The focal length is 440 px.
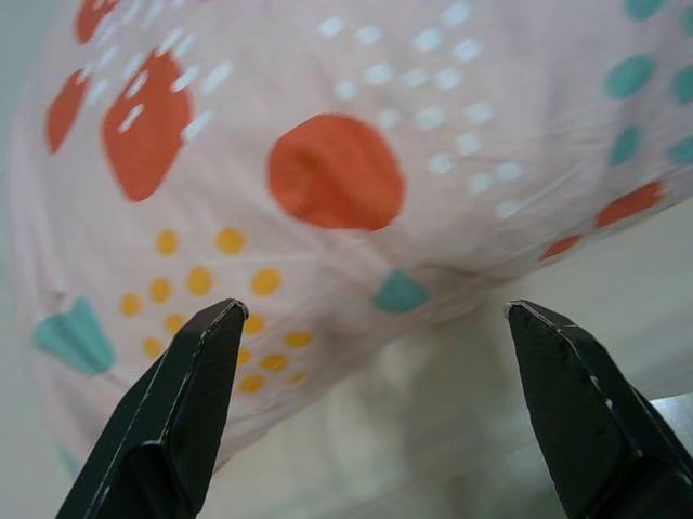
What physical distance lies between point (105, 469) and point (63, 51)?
0.751 ft

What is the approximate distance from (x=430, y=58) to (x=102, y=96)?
0.145m

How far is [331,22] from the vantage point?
0.518ft

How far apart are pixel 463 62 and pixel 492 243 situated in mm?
70

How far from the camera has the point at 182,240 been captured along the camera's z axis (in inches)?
7.12

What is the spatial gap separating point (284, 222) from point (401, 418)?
6.45 inches

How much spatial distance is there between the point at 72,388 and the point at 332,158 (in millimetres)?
179

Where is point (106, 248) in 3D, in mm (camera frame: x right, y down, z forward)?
(-107, -5, 193)

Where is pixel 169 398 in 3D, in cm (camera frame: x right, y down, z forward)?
(-3.0, 2.3, 7.2)

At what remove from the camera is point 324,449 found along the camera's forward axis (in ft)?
0.932

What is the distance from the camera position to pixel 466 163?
157 mm

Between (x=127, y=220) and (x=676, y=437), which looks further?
(x=127, y=220)

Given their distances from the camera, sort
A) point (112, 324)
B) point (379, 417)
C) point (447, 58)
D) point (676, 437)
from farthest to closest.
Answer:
point (379, 417) > point (112, 324) > point (447, 58) > point (676, 437)

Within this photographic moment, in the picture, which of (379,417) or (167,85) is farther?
(379,417)

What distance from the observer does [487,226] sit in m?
0.172

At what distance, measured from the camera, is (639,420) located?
0.222 ft

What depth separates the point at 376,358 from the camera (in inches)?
11.16

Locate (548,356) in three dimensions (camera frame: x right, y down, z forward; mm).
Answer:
(41, 20, 91)

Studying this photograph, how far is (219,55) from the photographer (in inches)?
6.62

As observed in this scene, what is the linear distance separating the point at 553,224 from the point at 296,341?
0.120 m

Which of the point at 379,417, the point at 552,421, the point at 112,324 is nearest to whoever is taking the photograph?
the point at 552,421

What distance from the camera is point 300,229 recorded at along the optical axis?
172 mm
